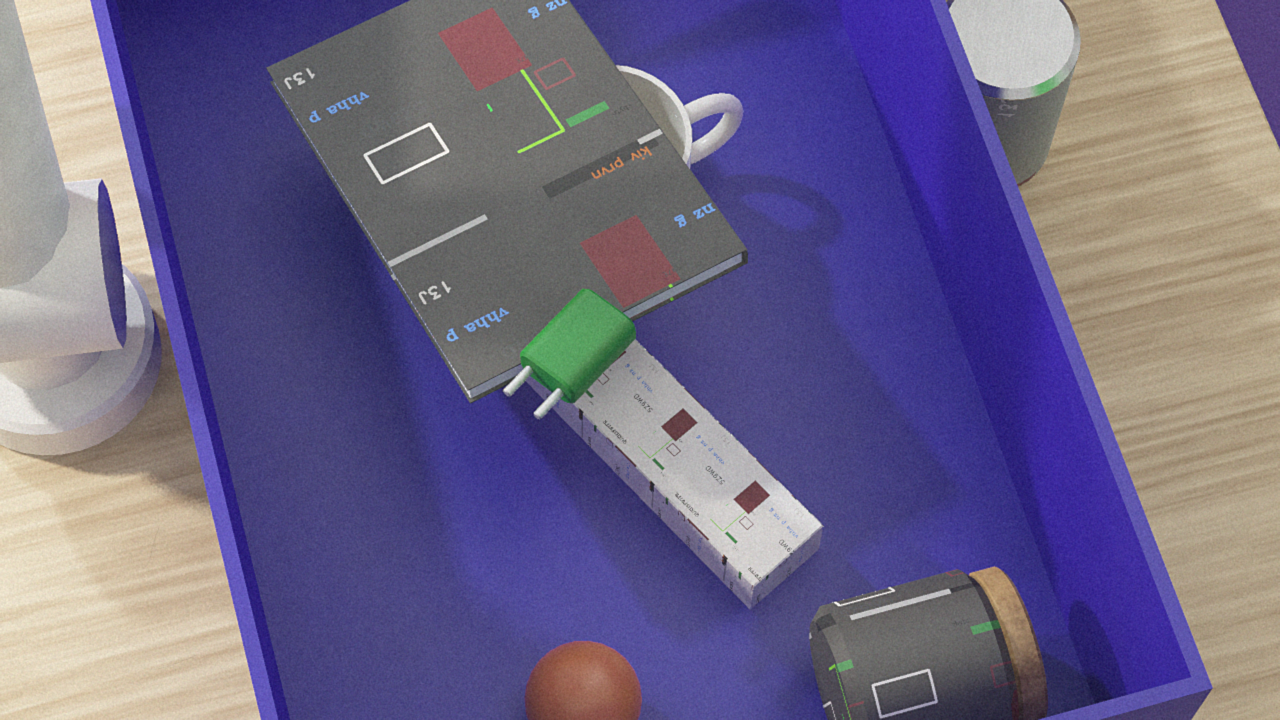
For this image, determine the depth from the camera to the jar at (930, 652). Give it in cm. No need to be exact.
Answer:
127 centimetres.
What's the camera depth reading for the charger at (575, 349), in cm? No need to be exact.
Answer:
128 centimetres.
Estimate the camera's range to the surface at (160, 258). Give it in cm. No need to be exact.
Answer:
126 centimetres.
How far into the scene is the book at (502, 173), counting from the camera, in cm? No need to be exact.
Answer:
136 centimetres.
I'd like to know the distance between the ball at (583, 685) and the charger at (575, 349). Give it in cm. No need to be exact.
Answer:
16 centimetres.
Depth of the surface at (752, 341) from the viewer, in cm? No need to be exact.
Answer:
143 centimetres.
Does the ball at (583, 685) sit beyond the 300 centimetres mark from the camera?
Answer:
No.
